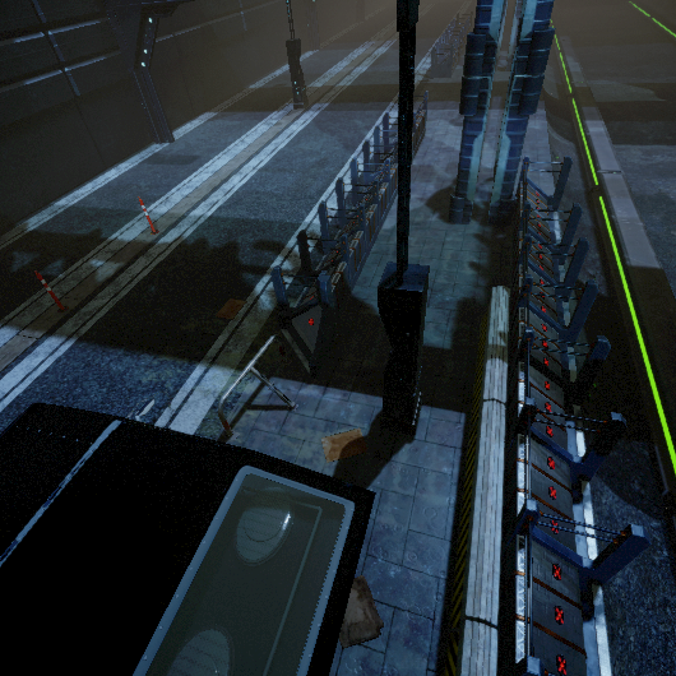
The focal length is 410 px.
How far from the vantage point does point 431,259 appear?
8902mm

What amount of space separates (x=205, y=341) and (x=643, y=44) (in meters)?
33.8

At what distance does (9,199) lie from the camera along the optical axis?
11.9 meters

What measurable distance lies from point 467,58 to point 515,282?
4.25 meters

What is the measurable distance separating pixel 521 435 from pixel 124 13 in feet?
57.0

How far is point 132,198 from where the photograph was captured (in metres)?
12.8

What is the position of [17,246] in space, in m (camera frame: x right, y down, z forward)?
(-8.73, -2.48, 11.12)

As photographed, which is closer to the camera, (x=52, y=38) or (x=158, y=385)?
(x=158, y=385)

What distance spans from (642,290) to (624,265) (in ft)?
3.05

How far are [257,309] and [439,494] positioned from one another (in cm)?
493

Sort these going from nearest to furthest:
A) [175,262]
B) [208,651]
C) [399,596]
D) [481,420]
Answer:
1. [208,651]
2. [399,596]
3. [481,420]
4. [175,262]

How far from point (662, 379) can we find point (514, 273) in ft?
9.36

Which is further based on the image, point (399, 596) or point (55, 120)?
point (55, 120)

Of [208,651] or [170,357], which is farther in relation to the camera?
[170,357]

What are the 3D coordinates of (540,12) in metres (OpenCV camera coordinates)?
(3.37, -5.43, 6.90)

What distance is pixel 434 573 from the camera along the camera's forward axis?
4.48 m

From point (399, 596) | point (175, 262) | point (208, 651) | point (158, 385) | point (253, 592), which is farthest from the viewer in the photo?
point (175, 262)

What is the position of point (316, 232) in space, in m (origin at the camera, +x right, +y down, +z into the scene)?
(-0.52, -2.62, 10.21)

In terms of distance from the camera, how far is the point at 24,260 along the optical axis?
10.5 m

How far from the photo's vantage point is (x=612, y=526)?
209 inches

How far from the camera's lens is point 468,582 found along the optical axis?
3.67 m

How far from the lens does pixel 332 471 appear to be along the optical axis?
18.0 feet

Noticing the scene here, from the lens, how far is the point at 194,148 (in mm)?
15750
